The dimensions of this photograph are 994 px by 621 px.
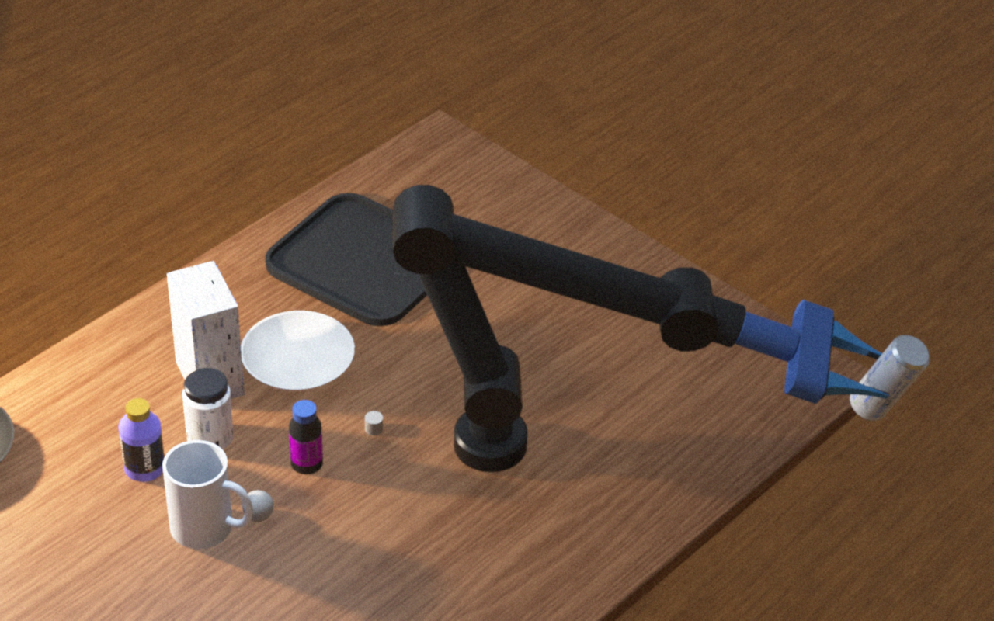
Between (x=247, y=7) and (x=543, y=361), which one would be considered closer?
(x=543, y=361)

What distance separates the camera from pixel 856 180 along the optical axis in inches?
171.77

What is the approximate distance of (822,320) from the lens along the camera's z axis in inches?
108.68

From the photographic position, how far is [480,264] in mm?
2581

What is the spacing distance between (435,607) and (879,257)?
182.9 centimetres

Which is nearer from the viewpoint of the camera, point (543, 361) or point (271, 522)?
point (271, 522)

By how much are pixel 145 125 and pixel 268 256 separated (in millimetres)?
1451

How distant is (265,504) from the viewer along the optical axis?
269.5 centimetres

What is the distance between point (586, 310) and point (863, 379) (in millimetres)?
439

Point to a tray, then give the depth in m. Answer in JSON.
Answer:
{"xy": [348, 261], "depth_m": 3.086}

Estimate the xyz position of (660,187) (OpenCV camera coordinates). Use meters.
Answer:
(0.330, -0.249, 4.329)

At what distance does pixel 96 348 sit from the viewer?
2.94 meters

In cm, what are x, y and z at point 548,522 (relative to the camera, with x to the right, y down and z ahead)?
(6.6, 27.0, 273.2)

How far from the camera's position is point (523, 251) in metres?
2.59

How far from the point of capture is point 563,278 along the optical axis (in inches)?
103.15

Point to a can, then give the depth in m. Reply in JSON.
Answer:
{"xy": [891, 376], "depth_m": 2.722}

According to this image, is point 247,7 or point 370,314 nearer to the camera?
point 370,314

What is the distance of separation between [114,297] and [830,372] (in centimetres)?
175.0

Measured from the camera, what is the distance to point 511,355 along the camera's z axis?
9.026 feet
